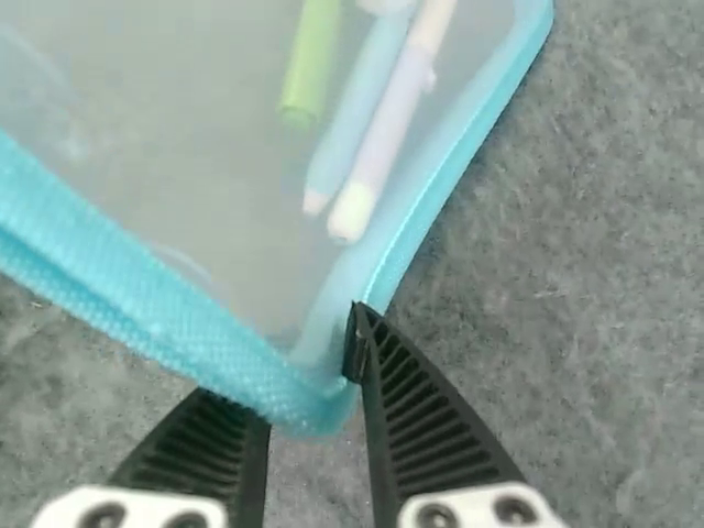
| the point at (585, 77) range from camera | 20.4 cm. |
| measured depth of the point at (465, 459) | 8.7 cm. |
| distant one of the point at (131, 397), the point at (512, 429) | The point at (512, 429). |
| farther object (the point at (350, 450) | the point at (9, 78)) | The point at (350, 450). |
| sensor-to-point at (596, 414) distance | 19.8 cm. |
